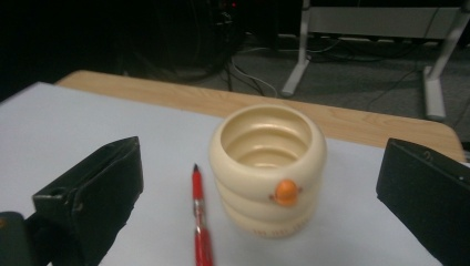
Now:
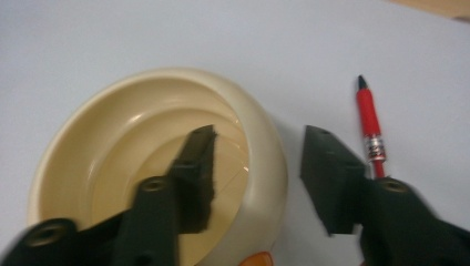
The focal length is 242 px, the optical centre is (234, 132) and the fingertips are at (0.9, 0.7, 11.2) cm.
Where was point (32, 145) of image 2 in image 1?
out of view
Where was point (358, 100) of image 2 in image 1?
[192, 177]
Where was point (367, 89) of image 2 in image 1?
[198, 171]
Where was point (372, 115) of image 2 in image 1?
[198, 187]
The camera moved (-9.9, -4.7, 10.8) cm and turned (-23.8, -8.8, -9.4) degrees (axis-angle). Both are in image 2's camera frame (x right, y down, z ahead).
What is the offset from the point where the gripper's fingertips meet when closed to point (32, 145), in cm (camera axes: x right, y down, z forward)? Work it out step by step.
Match in image 1: out of view, so can't triangulate
Estimated depth ≈ 21.9 cm
Right of the camera ≈ -18.5 cm
Down from the camera ≈ 1.2 cm
From the fingertips = (right, down, depth) − fingertips = (-18.5, 1.2, 21.9) − (0.9, 0.7, 11.2) = (-19.4, 0.5, 10.7) cm
Between the fingers? no
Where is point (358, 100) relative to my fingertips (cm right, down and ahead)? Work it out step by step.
Match in image 1: (192, 177)
Lens distortion: small
Without the rotation = (192, 177) rotated by (23.8, 8.8, 9.4) degrees = (231, 71)
Disparity in x = 231 − 358 = -127 px
Pixels from centre = 231 − 234 = -3 px
Depth = (focal length × move right − pixels from centre × move ahead) / disparity = (242 × (-9.9) − (-3) × 10.8) / (-127) = (-2395.8 − (-32.4)) / (-127) = -2363.4 / (-127) = 18.6 cm
Right of the camera = (x − centre x) × depth / focal length = (358 − 234) × 18.6 / 242 = 9.5 cm
Down from the camera = (y − centre y) × depth / focal length = (100 − 132) × 18.6 / 242 = -2.5 cm
From the fingertips = (right, down, depth) − fingertips = (9.5, -2.5, 18.6) − (0.9, 0.7, 11.2) = (8.6, -3.2, 7.4) cm
Between the fingers? no
